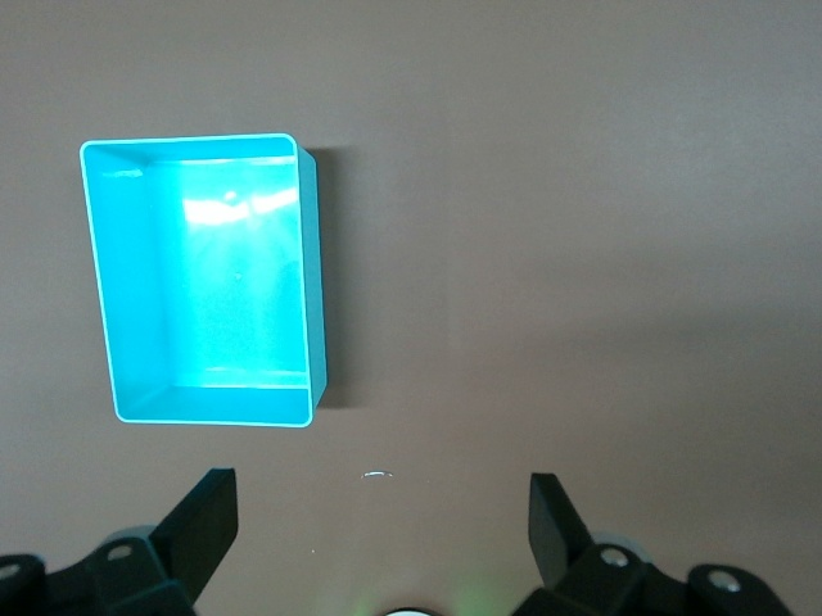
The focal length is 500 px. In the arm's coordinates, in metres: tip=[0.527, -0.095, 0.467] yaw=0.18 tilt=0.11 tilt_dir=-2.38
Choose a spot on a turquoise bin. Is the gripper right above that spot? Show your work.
Turquoise bin: at (308, 284)
Spot straight below the gripper: (441, 307)
Gap right in the image ≈ -0.148 m
Gap up in the image ≈ 0.037 m
Image right, in the arm's axes = (cos(yaw), sin(yaw)) = (cos(0.18), sin(0.18)) = (0.984, 0.179)
Image up, in the arm's axes = (-sin(yaw), cos(yaw)) = (-0.179, 0.984)
Move = gap right * image right + gap up * image up = -0.148 * (0.984, 0.179) + 0.037 * (-0.179, 0.984) = (-0.152, 0.010) m
Target = tip + move = (0.527, -0.095) + (-0.152, 0.010) = (0.375, -0.085) m
Length of the move = sqrt((-0.152)^2 + 0.010^2) = 0.152 m
Lined up (within 0.02 m)? 0.152 >= 0.02, so no
